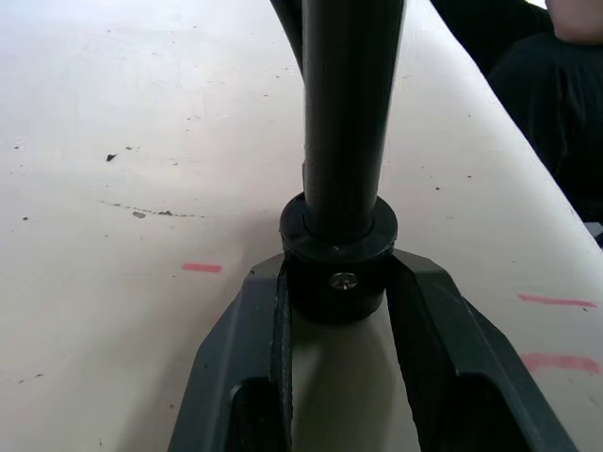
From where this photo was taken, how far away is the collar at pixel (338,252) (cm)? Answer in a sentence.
The range from the camera to the collar at pixel (338,252) is 8.0cm.
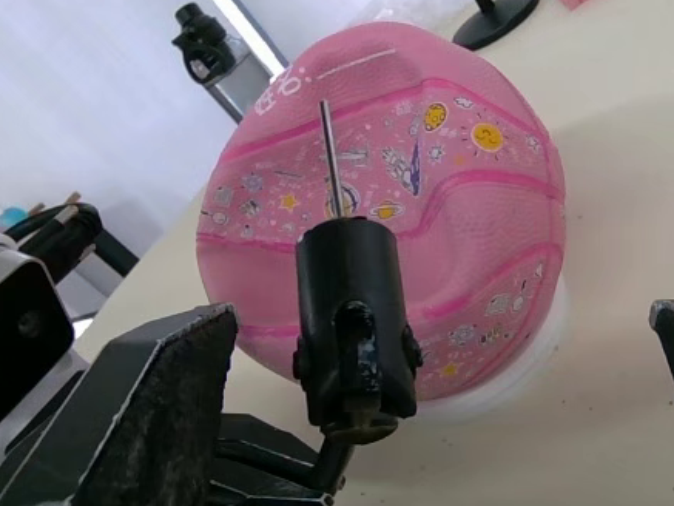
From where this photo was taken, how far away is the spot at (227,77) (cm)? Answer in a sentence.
The range from the camera to the spot at (227,77) is 84.2cm.
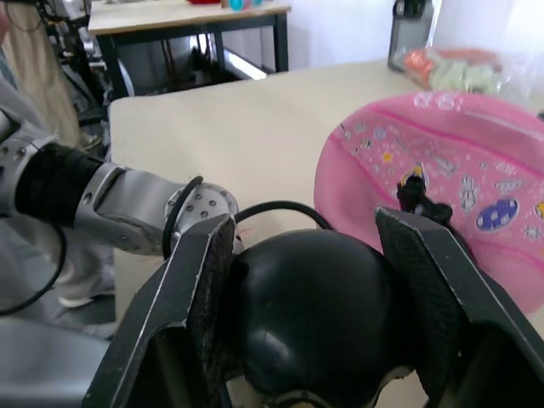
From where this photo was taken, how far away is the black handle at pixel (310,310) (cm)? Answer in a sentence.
The range from the camera to the black handle at pixel (310,310) is 6.8cm.
